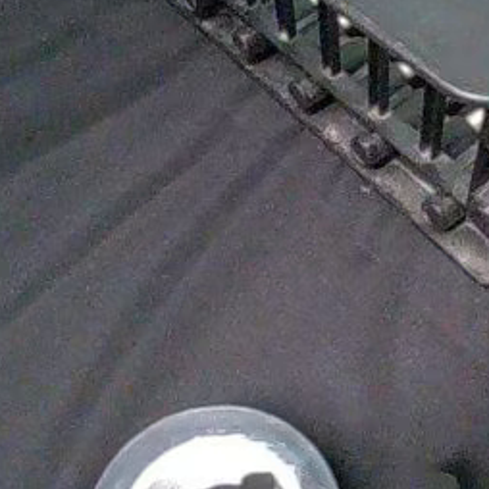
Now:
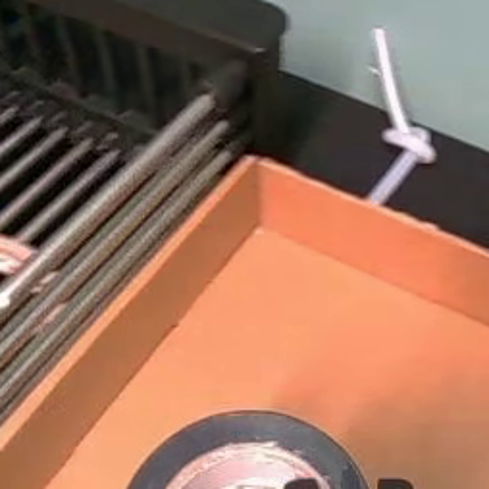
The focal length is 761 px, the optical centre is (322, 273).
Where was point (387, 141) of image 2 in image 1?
out of view
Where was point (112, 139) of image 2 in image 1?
out of view
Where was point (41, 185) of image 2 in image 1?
out of view
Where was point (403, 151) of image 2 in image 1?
out of view
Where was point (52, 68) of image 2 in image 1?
out of view
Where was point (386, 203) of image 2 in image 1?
out of view
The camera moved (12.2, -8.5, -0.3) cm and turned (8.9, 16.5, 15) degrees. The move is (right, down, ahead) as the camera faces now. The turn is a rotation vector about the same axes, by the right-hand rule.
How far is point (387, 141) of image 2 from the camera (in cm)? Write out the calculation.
Match in image 1: out of view, so can't triangulate
Depth: about 37.5 cm
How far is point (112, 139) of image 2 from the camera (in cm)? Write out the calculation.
Match in image 1: out of view, so can't triangulate
Depth: about 36.2 cm
